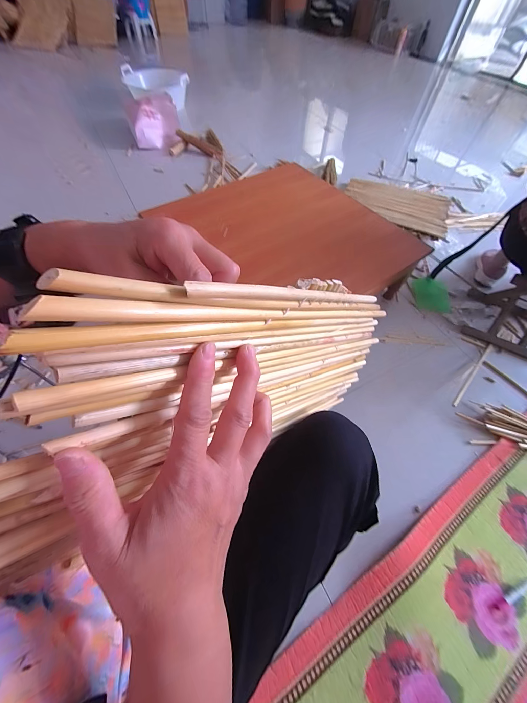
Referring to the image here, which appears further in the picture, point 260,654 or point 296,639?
point 296,639

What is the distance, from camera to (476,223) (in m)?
1.27

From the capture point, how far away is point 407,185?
1.49m

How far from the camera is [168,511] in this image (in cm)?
13.9

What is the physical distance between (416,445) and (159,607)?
767mm

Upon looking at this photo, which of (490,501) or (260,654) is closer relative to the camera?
(260,654)

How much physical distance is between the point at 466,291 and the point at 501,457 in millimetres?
642

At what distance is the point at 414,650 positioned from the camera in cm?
49.3

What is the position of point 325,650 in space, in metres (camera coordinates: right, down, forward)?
(0.117, 0.564, 0.495)

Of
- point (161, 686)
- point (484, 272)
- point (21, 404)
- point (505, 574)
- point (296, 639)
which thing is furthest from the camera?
point (484, 272)

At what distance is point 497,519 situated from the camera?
626 mm

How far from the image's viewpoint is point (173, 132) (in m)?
1.65

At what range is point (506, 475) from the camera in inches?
26.48

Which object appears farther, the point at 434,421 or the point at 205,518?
the point at 434,421

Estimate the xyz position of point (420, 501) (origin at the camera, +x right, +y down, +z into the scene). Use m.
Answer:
(0.384, 0.367, 0.640)

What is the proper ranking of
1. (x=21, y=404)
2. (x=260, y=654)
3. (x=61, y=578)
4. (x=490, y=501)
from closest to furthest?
(x=21, y=404), (x=61, y=578), (x=260, y=654), (x=490, y=501)

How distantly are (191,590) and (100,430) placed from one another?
100 mm

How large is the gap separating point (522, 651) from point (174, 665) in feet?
2.56

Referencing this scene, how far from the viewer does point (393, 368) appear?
2.742 feet

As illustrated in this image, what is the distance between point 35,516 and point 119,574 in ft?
0.25

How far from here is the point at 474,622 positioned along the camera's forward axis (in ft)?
1.72

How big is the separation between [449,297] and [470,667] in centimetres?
101.5

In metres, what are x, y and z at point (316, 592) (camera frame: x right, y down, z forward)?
(0.112, 0.514, 0.558)
